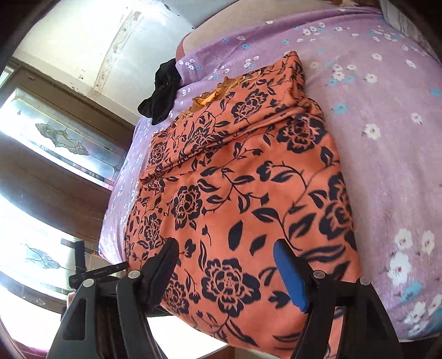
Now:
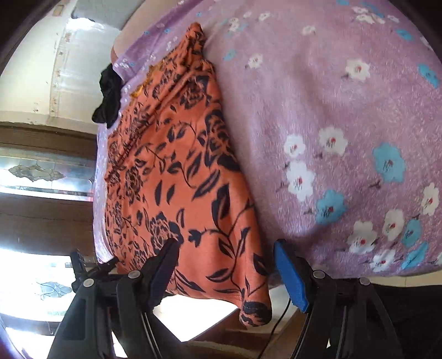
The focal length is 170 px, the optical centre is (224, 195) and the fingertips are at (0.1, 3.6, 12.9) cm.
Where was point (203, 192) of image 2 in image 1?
[310, 259]
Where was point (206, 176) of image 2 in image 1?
[320, 244]
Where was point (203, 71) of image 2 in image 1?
[313, 115]
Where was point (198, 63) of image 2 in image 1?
[307, 102]
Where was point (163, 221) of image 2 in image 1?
[235, 269]
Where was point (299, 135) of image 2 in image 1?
[410, 231]
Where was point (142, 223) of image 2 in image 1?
[194, 257]
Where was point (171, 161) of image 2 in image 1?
[261, 205]
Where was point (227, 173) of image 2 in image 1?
[351, 252]
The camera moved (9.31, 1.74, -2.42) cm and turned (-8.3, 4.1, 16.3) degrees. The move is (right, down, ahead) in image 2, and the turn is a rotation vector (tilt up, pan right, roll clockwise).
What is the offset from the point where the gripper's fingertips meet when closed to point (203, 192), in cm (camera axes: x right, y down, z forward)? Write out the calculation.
Match in image 1: (310, 259)
Lens distortion: too large to triangulate
Estimated depth ~ 15.8 cm
Right of the camera = (x - centre x) * depth / focal length = (203 - 224) * 15.8 / 170 = -2.0 cm
Down from the camera = (y - centre y) * depth / focal length = (192 - 195) * 15.8 / 170 = -0.3 cm
From the fingertips = (right, down, depth) - fingertips = (-2.0, -0.3, 15.8) - (0.1, 3.6, 12.9) = (-2.1, -3.9, 2.9) cm
Is that point where the fingertips would close? no
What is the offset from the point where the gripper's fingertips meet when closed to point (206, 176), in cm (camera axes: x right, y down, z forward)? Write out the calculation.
Match in image 1: (320, 244)
Lens distortion: too large to triangulate
Estimated depth ~ 15.6 cm
Right of the camera = (x - centre x) * depth / focal length = (206 - 224) * 15.6 / 170 = -1.7 cm
Down from the camera = (y - centre y) * depth / focal length = (176 - 195) * 15.6 / 170 = -1.7 cm
From the fingertips = (right, down, depth) - fingertips = (-1.7, -1.7, 15.6) - (0.1, 3.6, 12.9) = (-1.8, -5.3, 2.7) cm
Is that point where the fingertips would close? no
